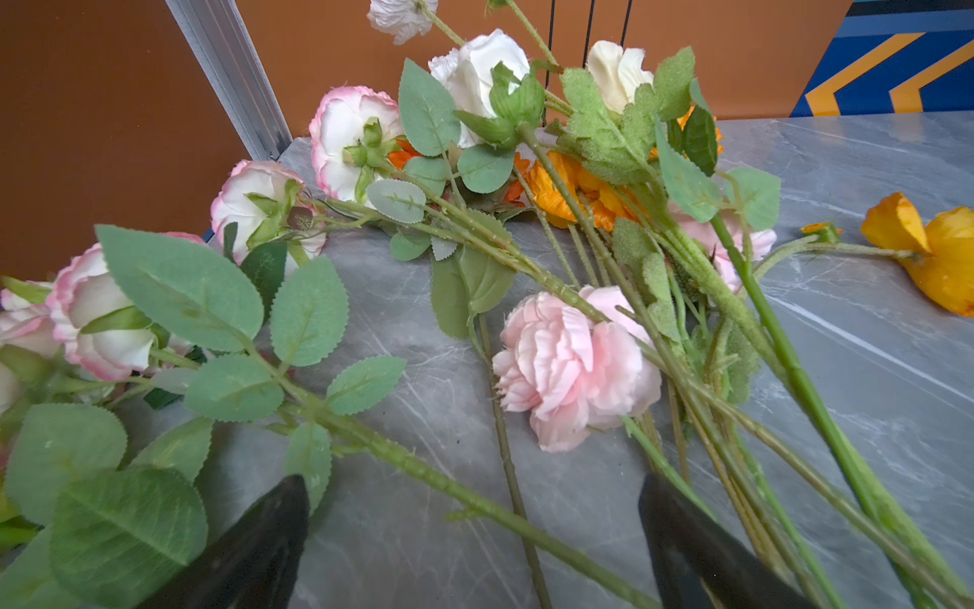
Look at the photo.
(1) The gripper must shift which way to line up with the pink bloom seen at x=573, y=371, left or right?
Solution: Right
(2) Is the stem seen at x=485, y=331 on the gripper's line, within 4 cm? Reply YES or NO.
Solution: YES
(3) How far is the orange bloom seen at x=401, y=157 from where the fingertips are?
Solution: About 20.3 cm
(4) How far ahead, along the approach direction, is the pink bloom seen at x=573, y=371 from the gripper fingers?
Solution: About 4.4 cm
